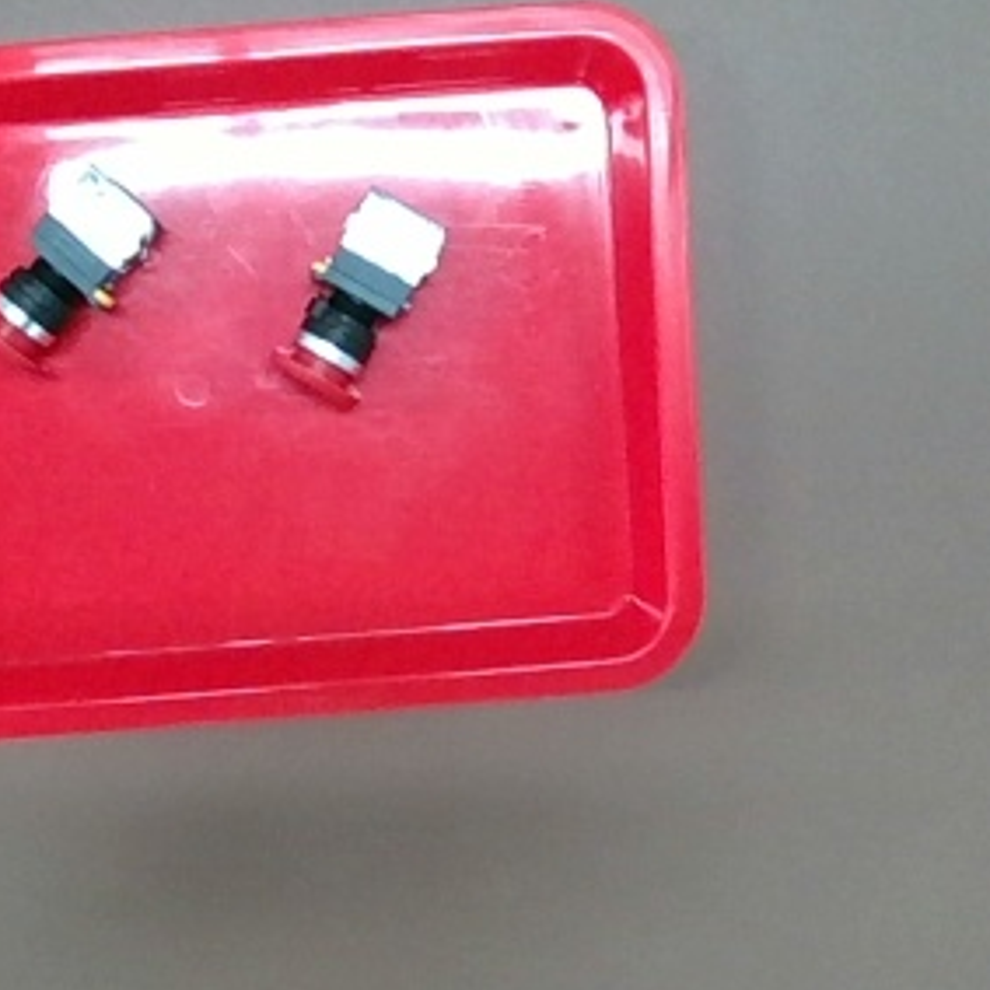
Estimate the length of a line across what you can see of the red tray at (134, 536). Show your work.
True span ≈ 26.0 cm
Edges: (232, 28), (285, 711)
Span in the image = sqrt((285 - 232)^2 + (711 - 28)^2) = 685 px
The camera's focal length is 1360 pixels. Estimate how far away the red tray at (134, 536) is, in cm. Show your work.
Distance = focal length * true span / span in the image = 1360 * 26.0 / 685 = 51.6 cm
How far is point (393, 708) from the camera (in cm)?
56.6
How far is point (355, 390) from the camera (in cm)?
54.3
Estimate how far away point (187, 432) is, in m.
0.55
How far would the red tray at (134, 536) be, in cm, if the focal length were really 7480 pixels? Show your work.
Distance = focal length * true span / span in the image = 7480 * 26.0 / 685 = 283.9 cm
